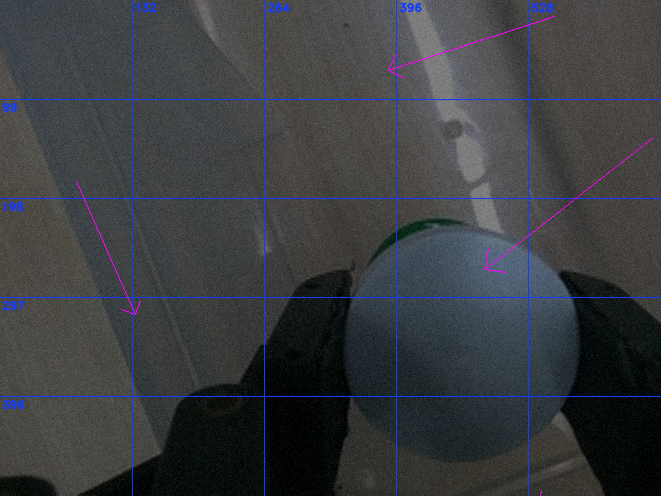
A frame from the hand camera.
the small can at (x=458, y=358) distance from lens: 8.7 centimeters
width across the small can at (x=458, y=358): 4.0 centimeters
